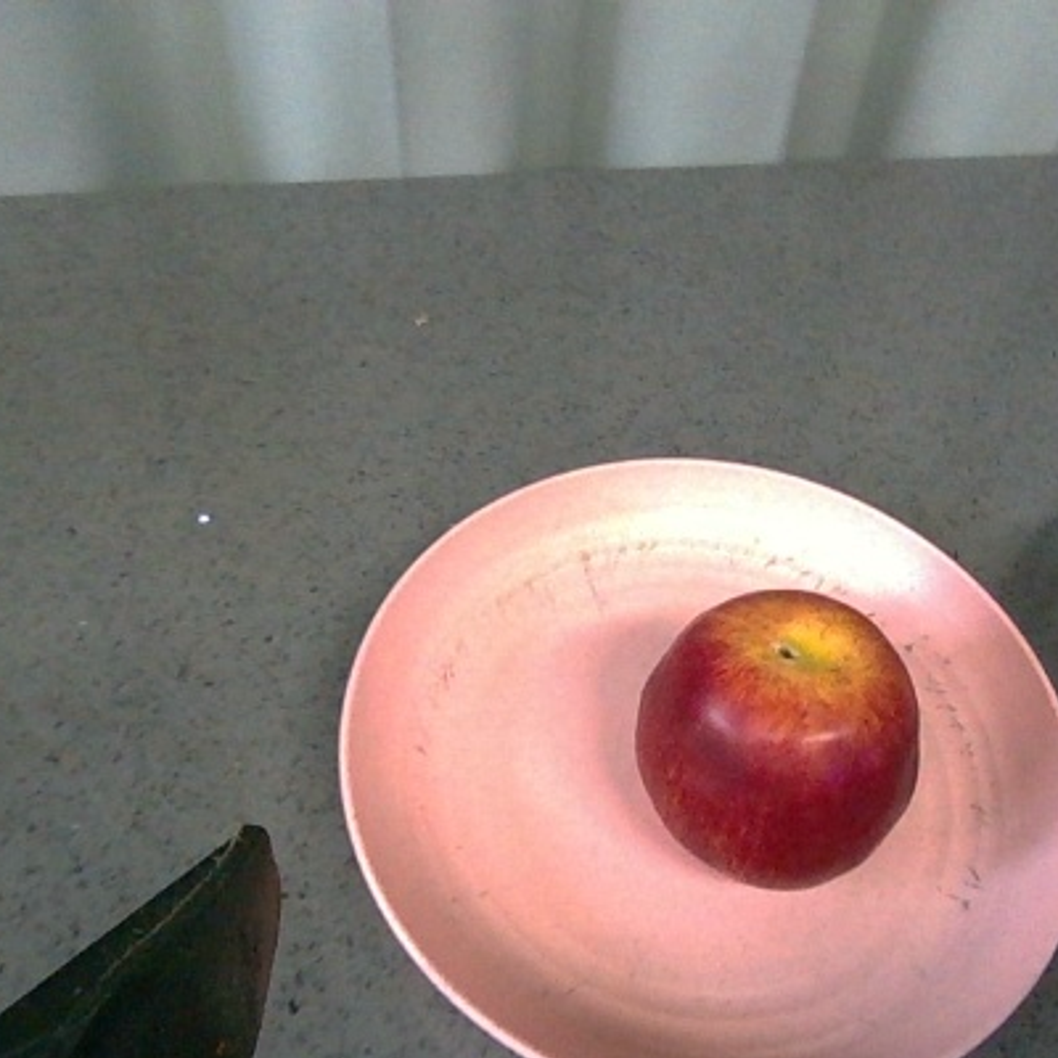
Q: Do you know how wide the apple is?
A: 3.1 inches
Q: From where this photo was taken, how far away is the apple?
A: 10.5 inches
